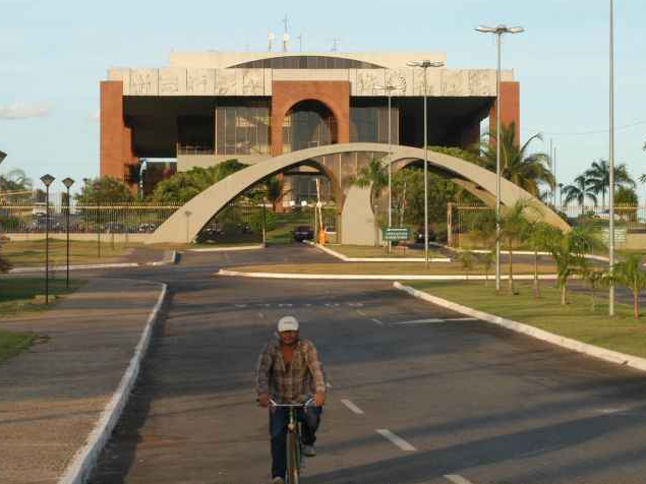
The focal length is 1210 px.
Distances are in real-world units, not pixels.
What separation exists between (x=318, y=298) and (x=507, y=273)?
623 inches

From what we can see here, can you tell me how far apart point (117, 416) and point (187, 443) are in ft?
6.86

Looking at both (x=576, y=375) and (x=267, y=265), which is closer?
(x=576, y=375)

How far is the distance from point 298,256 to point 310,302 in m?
33.9

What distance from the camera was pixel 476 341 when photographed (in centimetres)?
2482

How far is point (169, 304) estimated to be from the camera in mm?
35715

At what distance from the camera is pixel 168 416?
14.9 meters

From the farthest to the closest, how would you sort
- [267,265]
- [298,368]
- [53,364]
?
[267,265] > [53,364] > [298,368]

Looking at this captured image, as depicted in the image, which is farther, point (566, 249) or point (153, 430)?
point (566, 249)

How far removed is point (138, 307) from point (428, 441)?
2072 cm

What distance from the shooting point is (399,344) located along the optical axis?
2421 cm

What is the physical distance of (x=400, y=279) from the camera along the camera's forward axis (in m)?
47.4

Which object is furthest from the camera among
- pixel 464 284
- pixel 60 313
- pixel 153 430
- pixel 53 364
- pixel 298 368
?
pixel 464 284

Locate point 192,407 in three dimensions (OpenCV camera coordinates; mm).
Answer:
(-1687, 2142, 15651)

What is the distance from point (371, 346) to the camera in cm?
2383

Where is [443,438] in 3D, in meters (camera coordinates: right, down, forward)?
(1.28, 2.09, 12.82)

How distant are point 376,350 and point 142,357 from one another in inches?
177

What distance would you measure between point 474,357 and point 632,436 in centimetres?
901

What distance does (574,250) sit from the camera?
32197mm

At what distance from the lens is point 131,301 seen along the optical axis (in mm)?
34849

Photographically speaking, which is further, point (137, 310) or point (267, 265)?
point (267, 265)

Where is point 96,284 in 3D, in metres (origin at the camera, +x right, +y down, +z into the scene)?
(-8.26, 1.54, 44.03)

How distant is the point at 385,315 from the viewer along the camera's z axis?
31.4 metres
